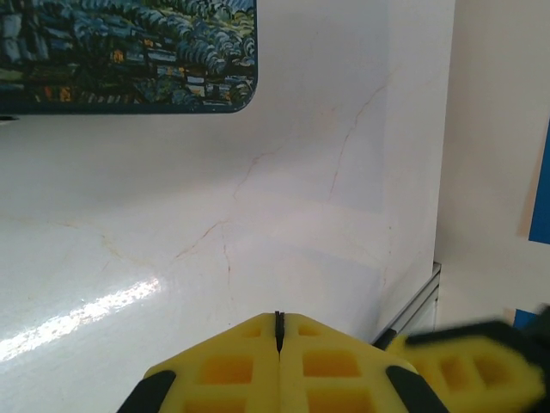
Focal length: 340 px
Checking the point at <118, 248> against the point at <419, 271>, the farther from the camera turns out to be the point at <419, 271>.
Relative to the camera, the point at <247, 136> sits at a depth of 22.7 centimeters.
The camera is separated from the point at <465, 251> by 60.1 centimeters.
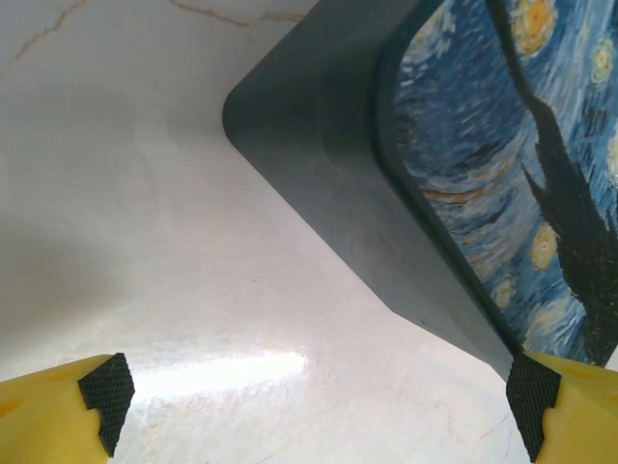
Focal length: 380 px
Checking the point at <16, 178> against the point at <403, 192>, the farther from the camera turns out to be the point at <16, 178>.
Relative to the camera, the point at <111, 241> sits at a depth of 10.7 centimeters.
The camera is separated from the point at <223, 433> by 14.1 centimeters.
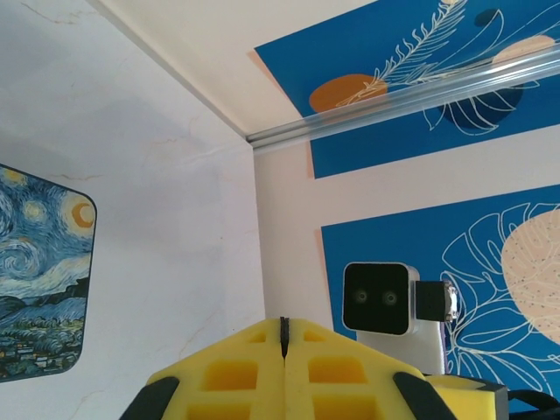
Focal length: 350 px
Checking the point at <247, 73> against the point at <82, 197>, the farther from the camera turns out to be the point at <247, 73>.
Relative to the camera, the point at <487, 220> sits at a depth of 63.8 centimeters.
The camera is separated from the point at <59, 286> by 23.6 centimeters.
